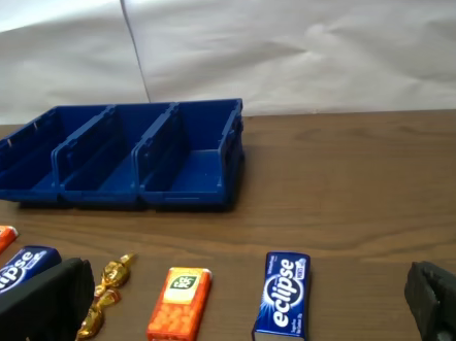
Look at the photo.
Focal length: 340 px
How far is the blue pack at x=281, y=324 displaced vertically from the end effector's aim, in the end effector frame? Nudge it 14.5 cm down.
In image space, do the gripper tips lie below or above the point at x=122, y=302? The gripper tips appear above the point at x=122, y=302 in the image.
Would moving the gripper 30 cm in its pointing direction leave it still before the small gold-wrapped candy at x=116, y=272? No.
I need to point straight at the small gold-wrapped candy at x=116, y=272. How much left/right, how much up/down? Shift 13.0 cm left and 16.6 cm down.
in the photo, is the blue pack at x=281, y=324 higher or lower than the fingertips The blue pack at x=281, y=324 is lower in the photo.
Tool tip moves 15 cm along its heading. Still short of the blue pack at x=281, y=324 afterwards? No.
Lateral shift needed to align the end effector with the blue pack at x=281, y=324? Just about 1.8 cm right.
